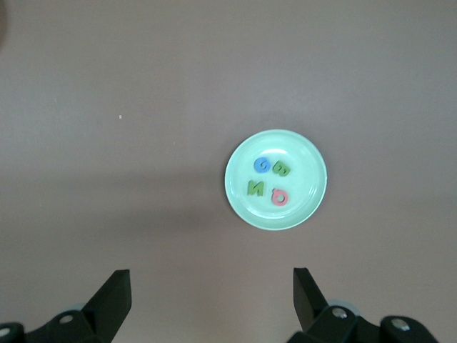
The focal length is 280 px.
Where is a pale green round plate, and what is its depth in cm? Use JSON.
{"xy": [275, 171], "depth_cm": 55.7}
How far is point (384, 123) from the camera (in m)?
0.54
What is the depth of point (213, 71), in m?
0.54
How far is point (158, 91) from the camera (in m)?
0.54
